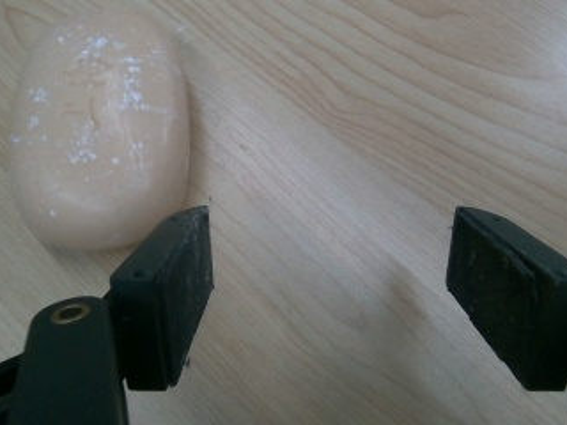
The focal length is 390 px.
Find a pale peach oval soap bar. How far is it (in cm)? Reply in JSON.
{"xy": [98, 137], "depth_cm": 11.5}
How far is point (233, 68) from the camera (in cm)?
15.7
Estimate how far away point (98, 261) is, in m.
0.130
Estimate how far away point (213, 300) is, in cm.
12.5
